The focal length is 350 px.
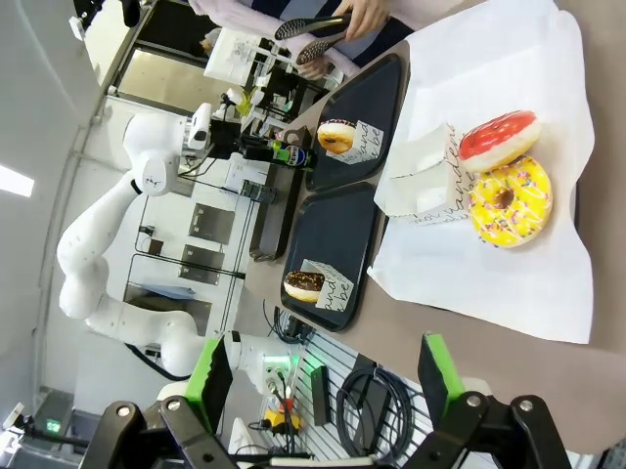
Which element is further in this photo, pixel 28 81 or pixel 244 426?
pixel 28 81

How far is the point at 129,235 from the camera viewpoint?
3.952 m

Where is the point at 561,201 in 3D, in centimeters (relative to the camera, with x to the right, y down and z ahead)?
(22.3, -3.6, 26.2)

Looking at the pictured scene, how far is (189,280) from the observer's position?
424.4cm

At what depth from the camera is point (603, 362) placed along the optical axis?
20.7 cm

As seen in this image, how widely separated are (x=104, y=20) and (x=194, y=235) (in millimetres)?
3158

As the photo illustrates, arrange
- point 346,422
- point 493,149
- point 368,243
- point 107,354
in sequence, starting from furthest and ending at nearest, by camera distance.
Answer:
point 107,354 → point 346,422 → point 368,243 → point 493,149

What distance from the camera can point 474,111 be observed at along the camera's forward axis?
391 millimetres

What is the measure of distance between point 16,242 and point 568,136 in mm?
3742

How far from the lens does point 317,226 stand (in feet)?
2.508

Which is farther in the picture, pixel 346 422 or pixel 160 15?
pixel 160 15

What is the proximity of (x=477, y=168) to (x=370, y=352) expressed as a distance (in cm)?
30.7

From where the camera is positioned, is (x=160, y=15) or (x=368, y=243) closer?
(x=368, y=243)

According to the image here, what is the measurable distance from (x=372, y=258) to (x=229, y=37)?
325.9cm

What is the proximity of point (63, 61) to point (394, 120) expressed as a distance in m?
3.258

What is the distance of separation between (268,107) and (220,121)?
267.9 cm

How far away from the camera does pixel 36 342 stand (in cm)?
324.8

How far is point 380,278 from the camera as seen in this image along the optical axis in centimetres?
46.2

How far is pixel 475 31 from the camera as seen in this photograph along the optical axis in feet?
1.295

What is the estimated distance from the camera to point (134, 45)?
3.900 m

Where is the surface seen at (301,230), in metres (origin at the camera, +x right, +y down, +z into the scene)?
(-0.028, -0.027, 0.835)

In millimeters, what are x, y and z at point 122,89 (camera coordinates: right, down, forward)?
(-2517, -2008, 3901)

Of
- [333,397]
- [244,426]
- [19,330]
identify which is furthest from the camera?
[19,330]
